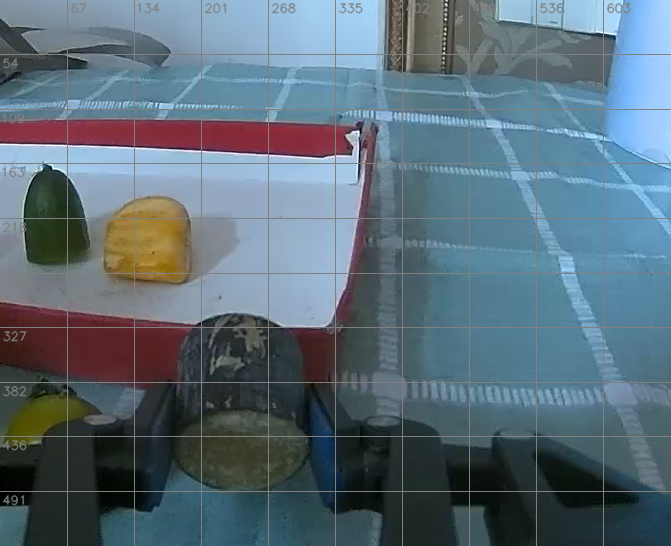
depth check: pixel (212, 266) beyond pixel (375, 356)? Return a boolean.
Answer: true
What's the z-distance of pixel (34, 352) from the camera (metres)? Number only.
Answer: 0.200
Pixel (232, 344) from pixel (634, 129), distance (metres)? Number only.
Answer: 0.436
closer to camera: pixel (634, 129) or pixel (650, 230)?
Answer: pixel (650, 230)
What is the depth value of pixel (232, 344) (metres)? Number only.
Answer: 0.136
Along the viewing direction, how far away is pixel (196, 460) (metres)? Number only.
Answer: 0.125
